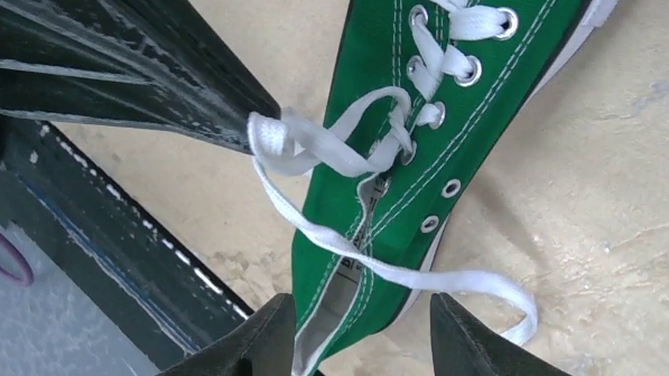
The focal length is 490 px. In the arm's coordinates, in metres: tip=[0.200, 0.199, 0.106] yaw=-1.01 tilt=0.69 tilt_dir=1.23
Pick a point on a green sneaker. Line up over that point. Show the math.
Green sneaker: pixel (457, 41)
Where the gripper would land: (425, 246)
Offset right in the picture ≈ 0.010 m
Offset up in the picture ≈ 0.075 m
Picture right, in the arm's axes = (cos(yaw), sin(yaw)) = (cos(-1.01), sin(-1.01)) = (0.532, -0.847)
Picture up, in the arm's axes = (-sin(yaw), cos(yaw)) = (0.847, 0.532)
Move = offset right × picture right + offset up × picture up = 0.010 × (0.532, -0.847) + 0.075 × (0.847, 0.532) = (0.069, 0.031) m
Target = tip + move = (0.200, 0.199) + (0.069, 0.031) = (0.269, 0.230) m
Distance to move = √(0.069² + 0.031²) = 0.076 m
Lined up before moving (within 0.02 m)? 0.076 ≥ 0.02, so no
